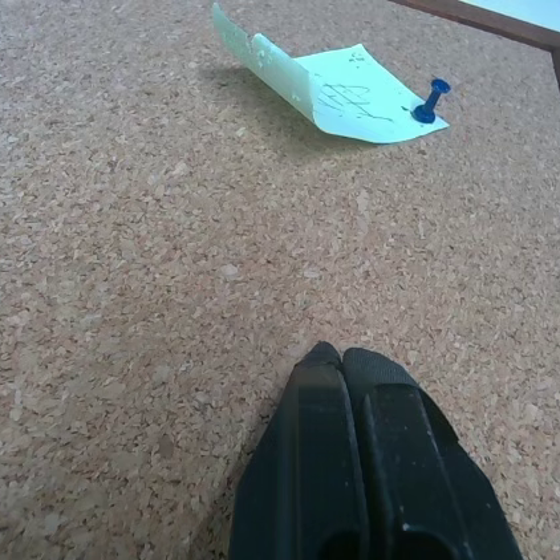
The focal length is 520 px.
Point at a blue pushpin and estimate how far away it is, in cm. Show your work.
Position in the image: (427, 110)
Edge pixels: (420, 120), (442, 80)
Size in pixels = sqrt((442 - 420)**2 + (120 - 80)**2) = 46 px
Physical size ~ 1.4 cm
Distance = focal length * physical size / size in pixels = 520 * 1.4 / 46 = 15.8 cm
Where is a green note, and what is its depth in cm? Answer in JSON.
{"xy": [332, 90], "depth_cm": 17.2}
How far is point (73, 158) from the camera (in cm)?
12.8
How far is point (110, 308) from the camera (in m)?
0.105
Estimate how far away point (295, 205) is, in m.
0.134
